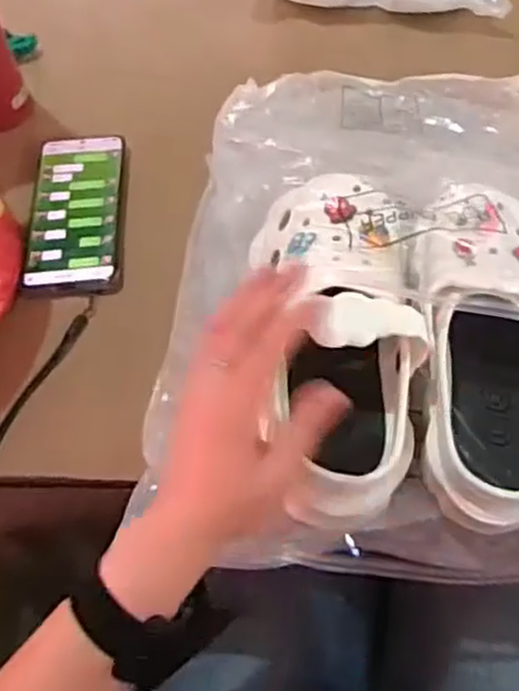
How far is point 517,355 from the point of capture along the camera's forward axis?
52.8cm

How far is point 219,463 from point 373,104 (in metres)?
0.45

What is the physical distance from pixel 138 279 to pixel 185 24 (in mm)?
331

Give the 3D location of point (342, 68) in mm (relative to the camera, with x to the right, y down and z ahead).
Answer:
(90, -301, 759)

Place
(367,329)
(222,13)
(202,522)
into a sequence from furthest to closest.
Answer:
1. (222,13)
2. (367,329)
3. (202,522)

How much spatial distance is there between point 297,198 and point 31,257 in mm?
231

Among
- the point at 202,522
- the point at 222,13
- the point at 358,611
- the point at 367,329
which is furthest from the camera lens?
the point at 222,13

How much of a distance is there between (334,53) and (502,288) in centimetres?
41.7

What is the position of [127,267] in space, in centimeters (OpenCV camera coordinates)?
(-10.9, -6.9, 63.9)

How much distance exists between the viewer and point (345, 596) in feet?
2.03

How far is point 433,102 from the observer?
2.335ft

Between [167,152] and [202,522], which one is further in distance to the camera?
[167,152]

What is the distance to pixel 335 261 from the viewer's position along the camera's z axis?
51.5 centimetres

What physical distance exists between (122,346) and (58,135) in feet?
0.81

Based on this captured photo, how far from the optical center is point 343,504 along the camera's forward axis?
475 mm

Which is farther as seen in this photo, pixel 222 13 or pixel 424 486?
pixel 222 13

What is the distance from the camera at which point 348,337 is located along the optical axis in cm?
47.1

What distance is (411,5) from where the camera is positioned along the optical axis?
764 millimetres

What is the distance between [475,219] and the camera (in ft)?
1.74

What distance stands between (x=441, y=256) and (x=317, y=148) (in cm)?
18.6

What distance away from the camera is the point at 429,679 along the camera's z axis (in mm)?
600

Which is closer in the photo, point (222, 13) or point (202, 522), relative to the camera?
point (202, 522)

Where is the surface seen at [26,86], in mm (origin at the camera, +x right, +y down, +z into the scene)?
(-221, -252, 718)
